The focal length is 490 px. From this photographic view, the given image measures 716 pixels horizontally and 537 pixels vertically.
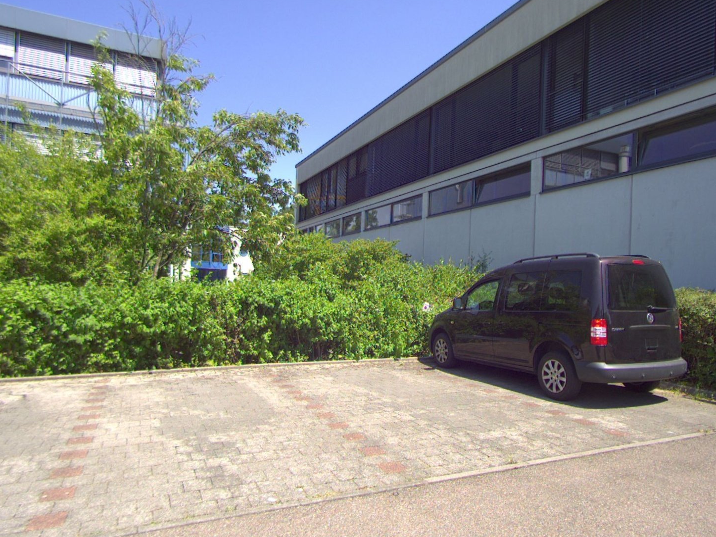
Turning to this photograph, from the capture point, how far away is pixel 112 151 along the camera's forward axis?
343 inches

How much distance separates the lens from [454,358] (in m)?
9.32

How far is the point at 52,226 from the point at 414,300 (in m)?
6.54

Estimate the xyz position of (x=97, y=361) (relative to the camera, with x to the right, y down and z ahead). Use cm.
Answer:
(-406, 139, 756)

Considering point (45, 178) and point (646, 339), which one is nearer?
point (646, 339)

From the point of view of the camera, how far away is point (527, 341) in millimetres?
6995

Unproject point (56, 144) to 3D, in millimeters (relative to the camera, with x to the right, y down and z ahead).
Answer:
(-5041, -1989, 8176)

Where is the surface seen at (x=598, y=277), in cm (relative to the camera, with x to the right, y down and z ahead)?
(299, 12, 606)

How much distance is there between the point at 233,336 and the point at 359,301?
7.91 feet

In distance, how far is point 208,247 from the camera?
11.5 meters

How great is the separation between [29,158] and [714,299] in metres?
10.8

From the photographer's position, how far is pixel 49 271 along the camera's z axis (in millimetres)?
7818

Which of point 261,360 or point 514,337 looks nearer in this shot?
point 514,337

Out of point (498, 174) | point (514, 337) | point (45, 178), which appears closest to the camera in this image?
point (514, 337)

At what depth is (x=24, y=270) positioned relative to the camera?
8359 mm

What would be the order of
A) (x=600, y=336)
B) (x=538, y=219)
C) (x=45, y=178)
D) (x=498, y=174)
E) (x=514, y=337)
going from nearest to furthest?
(x=600, y=336) → (x=514, y=337) → (x=45, y=178) → (x=538, y=219) → (x=498, y=174)

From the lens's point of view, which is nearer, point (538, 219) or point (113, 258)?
point (113, 258)

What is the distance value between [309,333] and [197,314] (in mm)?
1977

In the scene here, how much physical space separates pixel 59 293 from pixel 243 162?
5.20 meters

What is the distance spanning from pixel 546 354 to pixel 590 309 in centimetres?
85

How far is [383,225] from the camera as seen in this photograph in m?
21.6

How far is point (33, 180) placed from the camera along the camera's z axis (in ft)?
26.2

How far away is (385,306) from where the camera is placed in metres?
9.80
